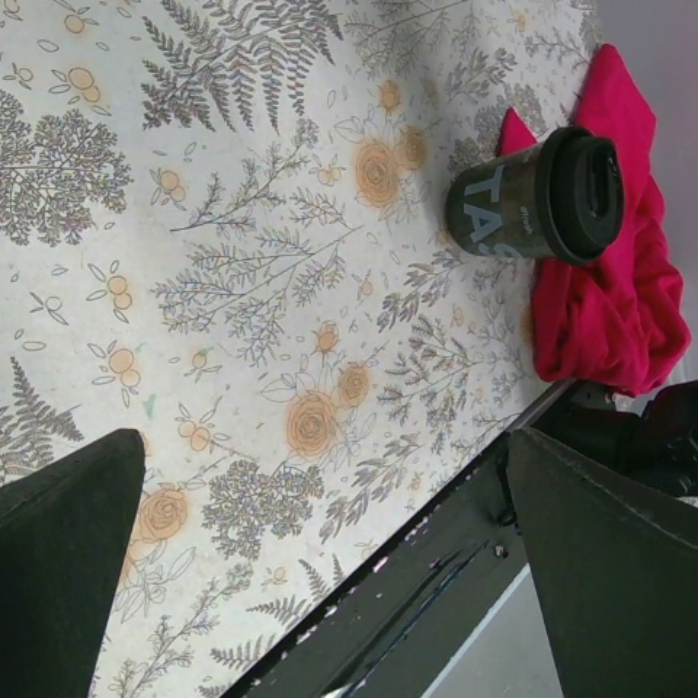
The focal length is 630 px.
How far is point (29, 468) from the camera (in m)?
0.279
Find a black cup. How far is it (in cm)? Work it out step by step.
Location: (532, 202)
Edge pixels: (454, 183), (622, 200)
Apparent size = sqrt((622 - 454)**2 + (200 - 183)**2) = 169 px
Real size ~ 11.3 cm
Distance = focal length * real size / apparent size = 630 * 11.3 / 169 = 42.1 cm
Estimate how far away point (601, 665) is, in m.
0.099
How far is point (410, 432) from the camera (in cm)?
45.0
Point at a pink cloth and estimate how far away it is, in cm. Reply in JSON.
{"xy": [605, 304], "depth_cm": 56.0}
